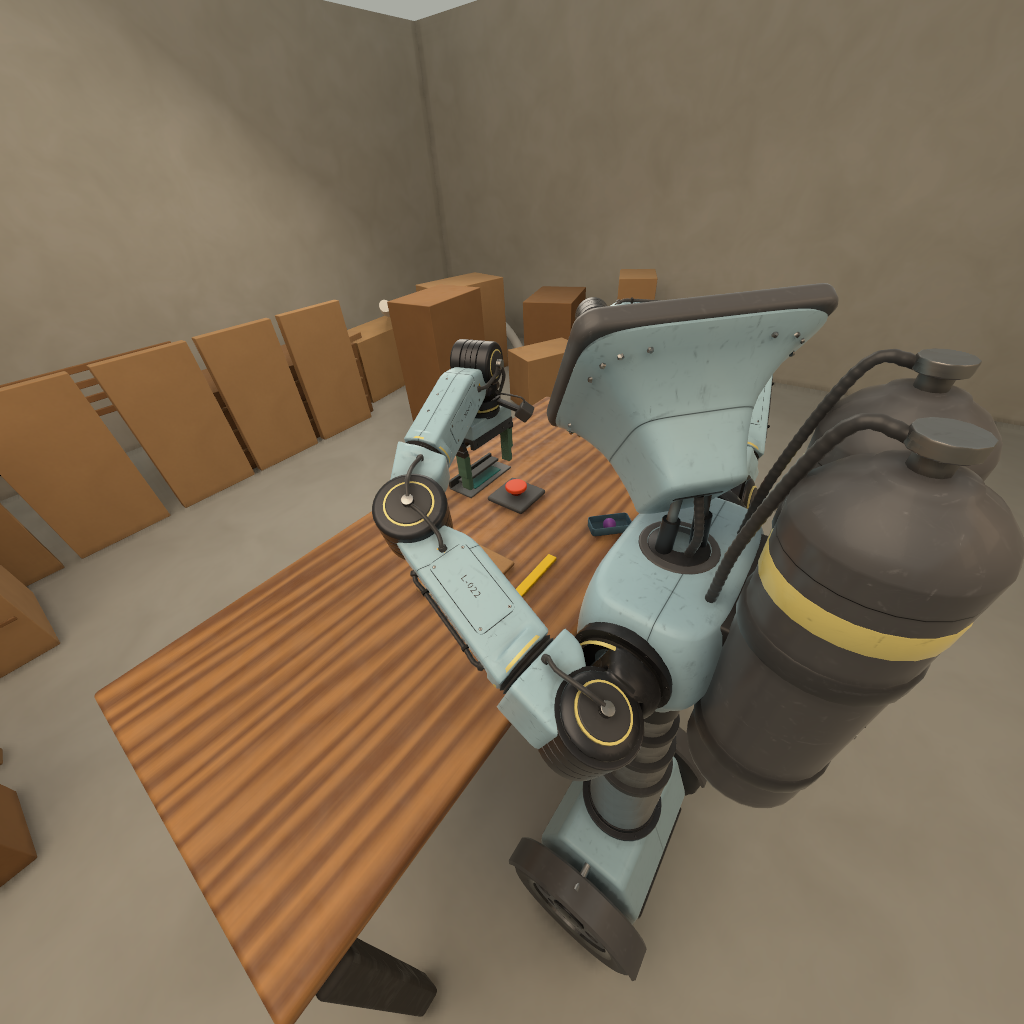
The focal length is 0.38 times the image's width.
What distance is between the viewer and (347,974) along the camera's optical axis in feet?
2.034

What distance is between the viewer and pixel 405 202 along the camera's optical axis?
4.662 metres

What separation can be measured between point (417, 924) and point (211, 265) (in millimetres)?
4523

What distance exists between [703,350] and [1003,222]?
3995 mm

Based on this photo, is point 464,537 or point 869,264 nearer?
point 464,537

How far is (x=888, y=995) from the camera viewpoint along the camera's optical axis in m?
1.051

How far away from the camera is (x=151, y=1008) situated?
1099mm

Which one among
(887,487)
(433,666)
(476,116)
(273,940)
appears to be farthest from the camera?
(476,116)

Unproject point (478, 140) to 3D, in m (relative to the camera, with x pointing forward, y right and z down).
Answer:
(4.329, -0.342, -3.792)

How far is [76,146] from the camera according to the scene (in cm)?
274.0

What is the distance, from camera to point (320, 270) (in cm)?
419.9

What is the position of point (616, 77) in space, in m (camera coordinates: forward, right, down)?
(3.409, 0.840, -3.493)

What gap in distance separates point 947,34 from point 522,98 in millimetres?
3001

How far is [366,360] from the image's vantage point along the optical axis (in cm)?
377.3

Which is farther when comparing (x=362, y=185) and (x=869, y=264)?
(x=362, y=185)

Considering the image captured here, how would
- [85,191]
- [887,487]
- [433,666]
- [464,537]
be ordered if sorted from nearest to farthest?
1. [887,487]
2. [464,537]
3. [433,666]
4. [85,191]

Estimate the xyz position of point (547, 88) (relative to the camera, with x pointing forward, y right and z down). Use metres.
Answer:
(3.732, 0.312, -3.727)

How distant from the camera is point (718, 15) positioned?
2909 millimetres

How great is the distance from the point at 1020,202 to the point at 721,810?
391.9 centimetres

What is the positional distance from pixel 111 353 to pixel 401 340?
220.4 cm

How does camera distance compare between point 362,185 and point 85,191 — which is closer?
point 85,191

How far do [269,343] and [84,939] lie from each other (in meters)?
2.927

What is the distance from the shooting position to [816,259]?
3.264 metres
